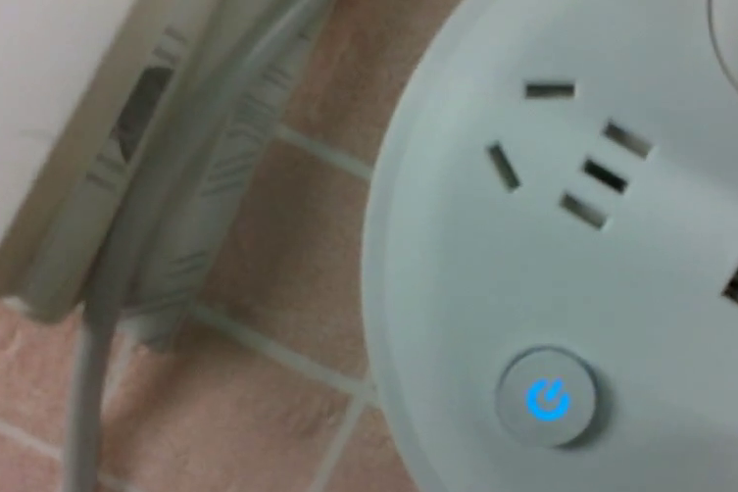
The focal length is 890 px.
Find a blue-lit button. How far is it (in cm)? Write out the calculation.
Pixel: (545, 399)
Endpoints: (497, 396), (596, 396)
Size in the image = 596 - 497 = 99 px
Real size ≈ 1.5 cm
Depth = focal length × real size / size in the image = 890 × 1.5 / 99 = 13.5 cm
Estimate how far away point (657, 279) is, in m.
0.14
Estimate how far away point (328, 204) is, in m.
0.17
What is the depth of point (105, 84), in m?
0.15
